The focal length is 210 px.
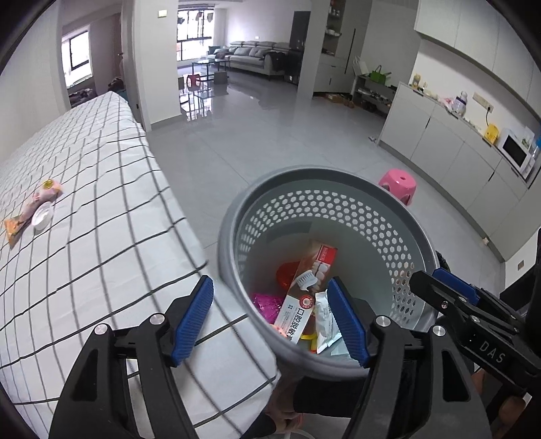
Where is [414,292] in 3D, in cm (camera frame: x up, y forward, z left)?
(-5.1, 12.4, -10.9)

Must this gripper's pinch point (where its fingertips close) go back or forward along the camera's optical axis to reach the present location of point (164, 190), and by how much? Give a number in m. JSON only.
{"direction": "forward", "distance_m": 0.052}

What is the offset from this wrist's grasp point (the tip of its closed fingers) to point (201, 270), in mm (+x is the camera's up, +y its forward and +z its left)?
(3, 11, 50)

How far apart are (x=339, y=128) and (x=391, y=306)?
2.419m

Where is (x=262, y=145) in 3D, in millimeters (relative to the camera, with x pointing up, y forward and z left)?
(700, 1699, 70)

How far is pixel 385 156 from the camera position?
1.904 metres

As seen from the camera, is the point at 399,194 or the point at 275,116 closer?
the point at 399,194

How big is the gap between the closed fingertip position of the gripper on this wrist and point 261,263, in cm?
21.0

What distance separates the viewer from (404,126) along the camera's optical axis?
5.429 feet

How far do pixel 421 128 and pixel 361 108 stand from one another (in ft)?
6.328

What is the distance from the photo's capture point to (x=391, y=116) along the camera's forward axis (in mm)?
1713

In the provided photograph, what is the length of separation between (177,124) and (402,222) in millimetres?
2316

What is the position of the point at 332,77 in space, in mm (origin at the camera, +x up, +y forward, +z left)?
(2544, 2763, -1050)

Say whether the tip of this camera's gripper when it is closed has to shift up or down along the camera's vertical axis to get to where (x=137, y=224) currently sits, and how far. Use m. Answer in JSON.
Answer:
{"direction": "up", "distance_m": 0.036}

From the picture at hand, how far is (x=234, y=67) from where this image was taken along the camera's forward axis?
4010mm

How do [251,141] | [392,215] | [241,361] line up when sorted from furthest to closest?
[251,141]
[392,215]
[241,361]

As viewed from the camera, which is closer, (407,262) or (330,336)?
(407,262)

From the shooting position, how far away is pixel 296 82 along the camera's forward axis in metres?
3.423

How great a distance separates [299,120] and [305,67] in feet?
4.633

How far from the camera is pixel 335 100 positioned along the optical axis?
116.40 inches

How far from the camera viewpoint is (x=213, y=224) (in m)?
1.104

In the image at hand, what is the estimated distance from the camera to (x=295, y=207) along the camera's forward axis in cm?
31.9

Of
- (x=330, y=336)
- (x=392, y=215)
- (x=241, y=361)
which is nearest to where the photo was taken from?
(x=241, y=361)

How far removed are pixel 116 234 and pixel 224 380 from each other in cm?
15.0

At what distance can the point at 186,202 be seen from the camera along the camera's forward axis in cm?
118.5

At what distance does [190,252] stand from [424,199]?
2016 mm

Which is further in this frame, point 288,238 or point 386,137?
point 386,137
